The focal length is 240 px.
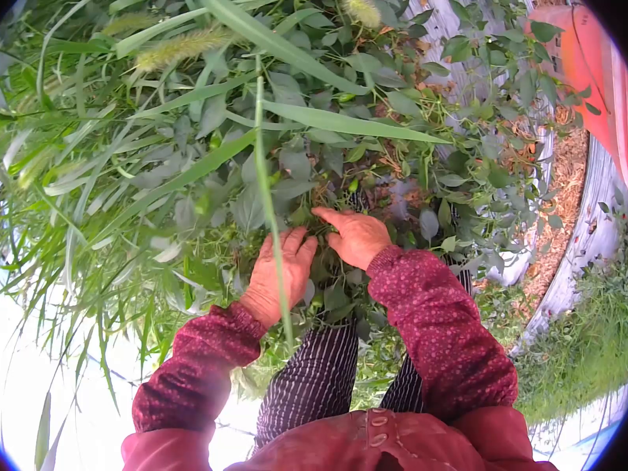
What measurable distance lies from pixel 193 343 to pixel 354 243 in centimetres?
25.5

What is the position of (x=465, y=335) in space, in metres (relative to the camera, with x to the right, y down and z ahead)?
(0.167, 0.108, 0.210)

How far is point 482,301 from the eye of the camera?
0.819 metres

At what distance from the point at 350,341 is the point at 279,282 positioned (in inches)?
8.00

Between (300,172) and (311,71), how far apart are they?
0.218 meters

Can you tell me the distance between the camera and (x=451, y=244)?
0.389m

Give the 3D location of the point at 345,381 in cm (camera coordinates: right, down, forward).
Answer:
(6.1, 26.6, 38.1)

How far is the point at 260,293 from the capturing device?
30.2 cm

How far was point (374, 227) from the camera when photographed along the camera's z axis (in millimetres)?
343

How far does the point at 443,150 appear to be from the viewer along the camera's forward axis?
1.313 feet

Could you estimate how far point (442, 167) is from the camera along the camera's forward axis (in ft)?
1.387

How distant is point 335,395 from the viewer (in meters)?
0.357

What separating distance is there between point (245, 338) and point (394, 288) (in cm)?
19.0

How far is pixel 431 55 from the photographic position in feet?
1.094

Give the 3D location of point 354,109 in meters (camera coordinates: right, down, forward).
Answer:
(0.062, -0.187, 0.323)

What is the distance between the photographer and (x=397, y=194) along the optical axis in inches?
24.64
